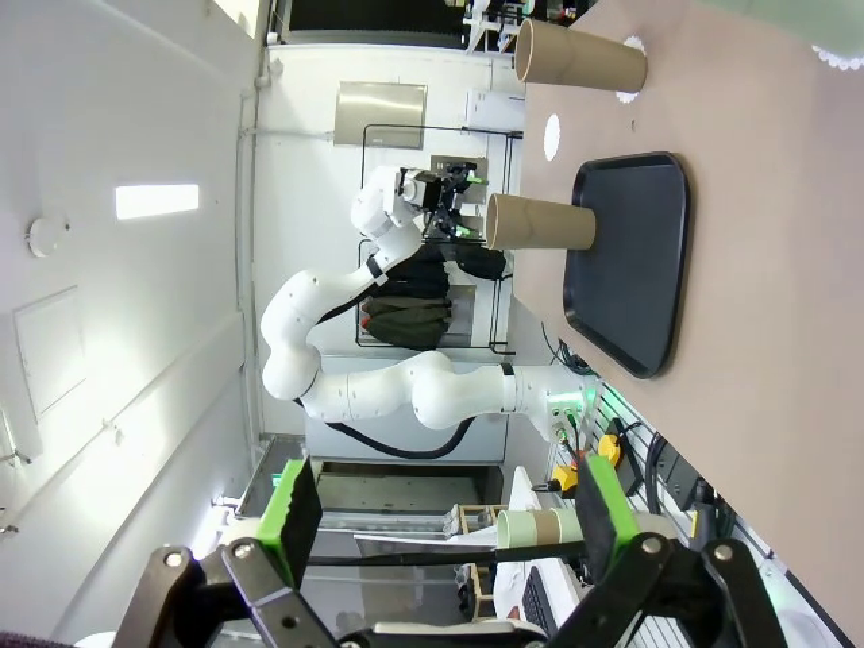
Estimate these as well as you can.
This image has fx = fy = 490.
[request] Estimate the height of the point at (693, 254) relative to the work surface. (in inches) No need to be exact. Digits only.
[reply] 0
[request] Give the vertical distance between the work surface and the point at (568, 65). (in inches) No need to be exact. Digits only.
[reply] 4
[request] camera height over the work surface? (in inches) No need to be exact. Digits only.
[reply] 12
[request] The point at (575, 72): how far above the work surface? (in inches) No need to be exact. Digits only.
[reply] 4
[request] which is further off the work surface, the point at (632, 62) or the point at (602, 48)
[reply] point at (602, 48)
